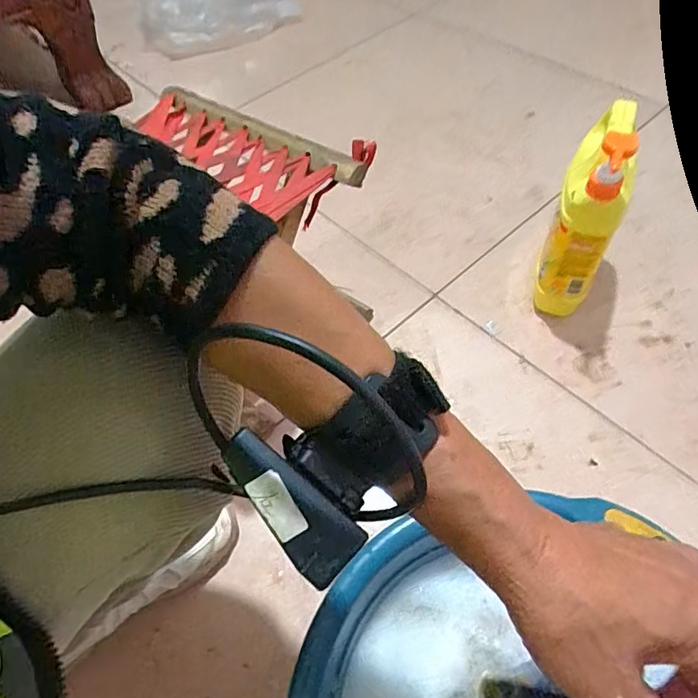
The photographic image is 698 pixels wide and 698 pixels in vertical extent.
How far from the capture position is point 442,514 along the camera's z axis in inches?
7.80

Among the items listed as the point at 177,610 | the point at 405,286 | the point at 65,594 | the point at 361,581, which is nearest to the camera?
the point at 65,594

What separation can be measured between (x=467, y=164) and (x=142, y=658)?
83.5 centimetres

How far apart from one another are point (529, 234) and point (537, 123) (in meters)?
0.285

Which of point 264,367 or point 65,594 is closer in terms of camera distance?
point 264,367

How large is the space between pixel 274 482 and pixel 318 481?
0.018 metres

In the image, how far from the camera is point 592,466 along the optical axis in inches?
22.37

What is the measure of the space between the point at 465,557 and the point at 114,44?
1521 mm

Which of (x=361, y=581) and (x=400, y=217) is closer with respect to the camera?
(x=361, y=581)

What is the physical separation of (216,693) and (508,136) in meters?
0.914

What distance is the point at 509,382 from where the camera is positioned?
639mm

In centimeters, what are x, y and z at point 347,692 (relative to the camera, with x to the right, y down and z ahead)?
(-0.1, 27.6, 41.1)

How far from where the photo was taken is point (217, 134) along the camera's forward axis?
0.560 metres

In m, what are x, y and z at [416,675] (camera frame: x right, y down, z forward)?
(0.055, 0.266, 0.417)

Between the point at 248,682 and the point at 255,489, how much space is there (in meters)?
0.374

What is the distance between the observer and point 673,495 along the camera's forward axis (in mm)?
546

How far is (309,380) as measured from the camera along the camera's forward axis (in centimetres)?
19.5

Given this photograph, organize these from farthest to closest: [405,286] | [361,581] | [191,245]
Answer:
1. [405,286]
2. [361,581]
3. [191,245]

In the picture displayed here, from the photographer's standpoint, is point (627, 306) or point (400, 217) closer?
point (627, 306)

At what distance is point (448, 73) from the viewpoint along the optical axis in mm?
1256

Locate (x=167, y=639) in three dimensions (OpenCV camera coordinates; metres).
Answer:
(-0.178, 0.284, 0.501)

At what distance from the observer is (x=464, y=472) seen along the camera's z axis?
0.194 m

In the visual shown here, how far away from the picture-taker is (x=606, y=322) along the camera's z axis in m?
0.672
